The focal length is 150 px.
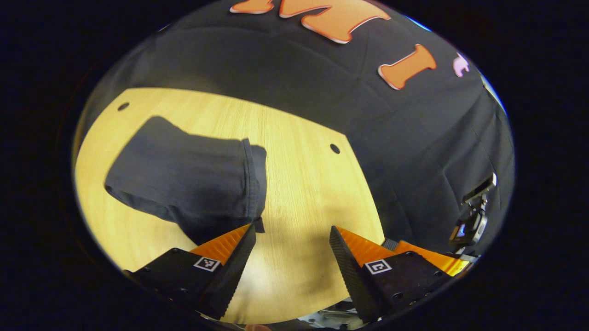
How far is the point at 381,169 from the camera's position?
2.453 ft

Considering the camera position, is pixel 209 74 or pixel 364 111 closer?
pixel 209 74

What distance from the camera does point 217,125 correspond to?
395 millimetres

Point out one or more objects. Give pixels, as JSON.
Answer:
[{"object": "folded dark denim jeans", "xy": [184, 179]}]

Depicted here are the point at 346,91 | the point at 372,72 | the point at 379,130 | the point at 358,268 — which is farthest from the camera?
the point at 379,130

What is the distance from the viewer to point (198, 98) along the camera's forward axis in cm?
39.7

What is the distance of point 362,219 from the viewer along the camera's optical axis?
452 mm

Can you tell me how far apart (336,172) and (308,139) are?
0.567 ft

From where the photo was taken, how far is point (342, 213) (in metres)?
0.423

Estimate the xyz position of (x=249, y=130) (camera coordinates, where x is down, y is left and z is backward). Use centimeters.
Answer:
(-14.0, 14.2, -43.7)

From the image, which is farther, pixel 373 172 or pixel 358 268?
pixel 373 172

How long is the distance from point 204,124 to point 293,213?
39.3 cm

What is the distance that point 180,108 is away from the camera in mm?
354

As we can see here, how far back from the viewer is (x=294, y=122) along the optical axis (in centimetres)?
55.9

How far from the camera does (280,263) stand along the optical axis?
24.9 cm

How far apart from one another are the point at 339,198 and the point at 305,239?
0.201 m

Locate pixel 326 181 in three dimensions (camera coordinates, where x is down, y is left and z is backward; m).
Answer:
(0.046, -0.103, -0.470)

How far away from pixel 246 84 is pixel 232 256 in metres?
0.541
